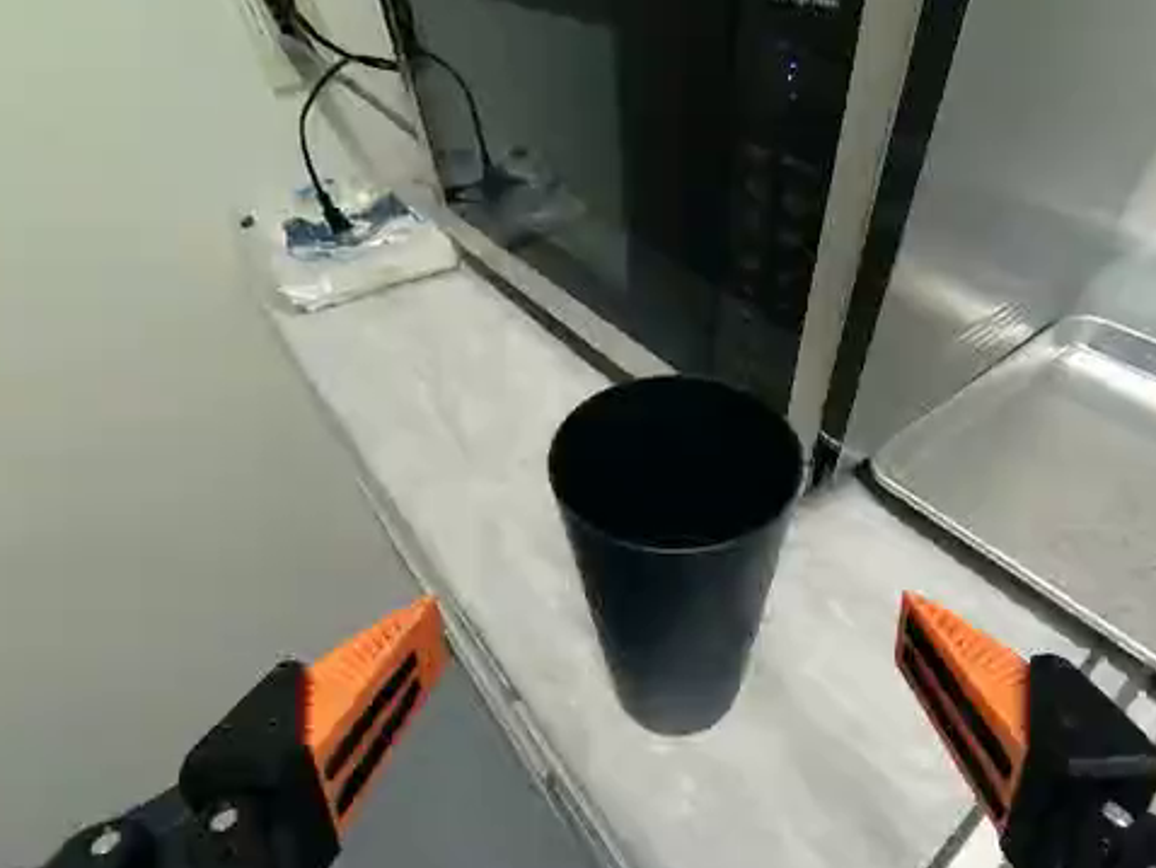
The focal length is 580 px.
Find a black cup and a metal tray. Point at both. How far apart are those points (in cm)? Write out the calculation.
Black cup: at (683, 574), depth ~ 17.8 cm
Metal tray: at (1140, 494), depth ~ 40.5 cm
Difference across the image ~ 33.2 cm
Depth difference = 40.5 - 17.8 = 22.7 cm
Straight-line distance = sqrt(difference across the image**2 + depth difference**2) = sqrt(33.2**2 + 22.7**2) = 40.2 cm
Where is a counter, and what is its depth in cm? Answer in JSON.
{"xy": [392, 371], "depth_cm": 51.7}
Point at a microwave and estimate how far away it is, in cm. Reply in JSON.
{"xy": [596, 117], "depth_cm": 33.7}
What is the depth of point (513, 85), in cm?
38.7
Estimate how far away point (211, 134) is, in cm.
56.8
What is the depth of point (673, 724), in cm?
28.1
